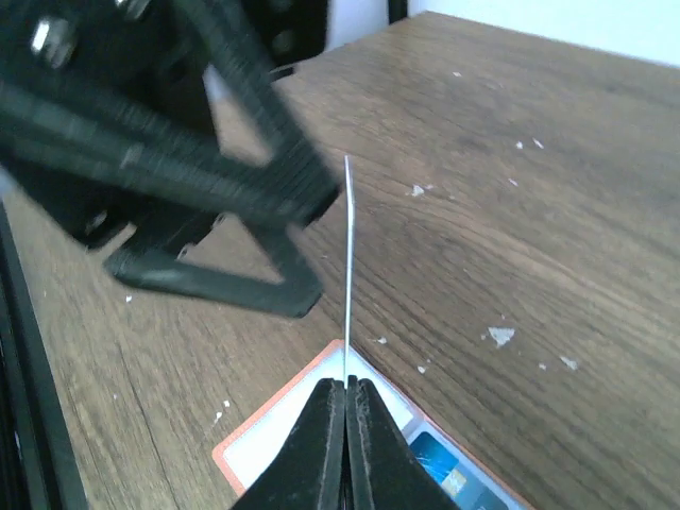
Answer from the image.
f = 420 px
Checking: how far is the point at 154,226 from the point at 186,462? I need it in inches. approximately 6.5 in
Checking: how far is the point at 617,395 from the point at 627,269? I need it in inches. approximately 4.1 in
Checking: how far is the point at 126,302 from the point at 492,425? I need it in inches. approximately 11.3 in
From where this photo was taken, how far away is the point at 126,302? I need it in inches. approximately 13.3 in
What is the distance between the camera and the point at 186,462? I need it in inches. approximately 9.6 in
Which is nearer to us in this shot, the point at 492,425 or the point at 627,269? the point at 492,425
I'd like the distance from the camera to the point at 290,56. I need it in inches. approximately 6.8 in
